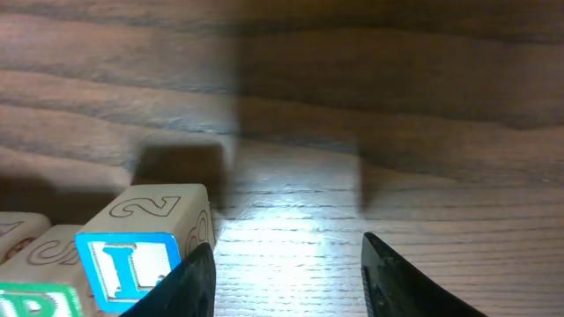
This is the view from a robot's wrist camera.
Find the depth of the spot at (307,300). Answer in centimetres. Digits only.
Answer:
12.3
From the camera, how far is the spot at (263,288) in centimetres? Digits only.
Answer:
12.2
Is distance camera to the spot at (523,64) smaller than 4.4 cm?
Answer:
No
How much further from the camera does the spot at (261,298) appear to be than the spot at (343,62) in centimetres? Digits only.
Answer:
3.5
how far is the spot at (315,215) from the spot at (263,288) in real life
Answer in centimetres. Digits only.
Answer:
4.2
